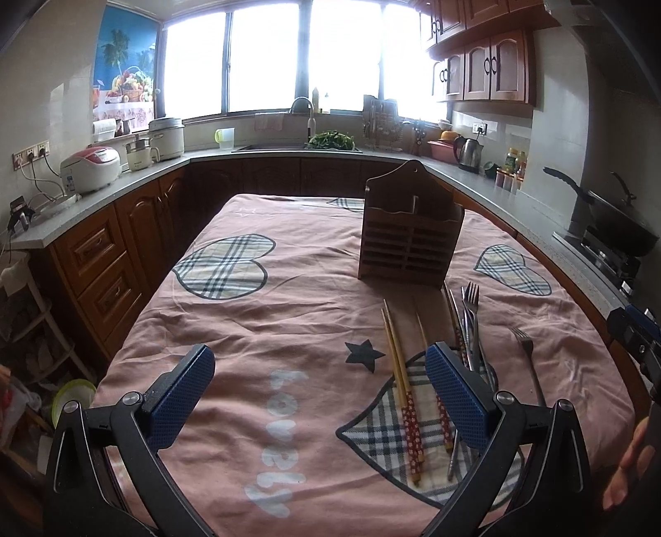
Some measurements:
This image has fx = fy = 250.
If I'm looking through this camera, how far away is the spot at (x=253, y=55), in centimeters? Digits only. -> 154.4
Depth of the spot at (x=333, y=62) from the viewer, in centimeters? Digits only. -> 159.7
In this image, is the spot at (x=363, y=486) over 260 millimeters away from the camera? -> no
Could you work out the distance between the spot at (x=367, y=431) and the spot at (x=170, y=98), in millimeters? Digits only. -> 2708
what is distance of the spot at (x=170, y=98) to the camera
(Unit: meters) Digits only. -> 1.677
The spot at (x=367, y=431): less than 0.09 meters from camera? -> no
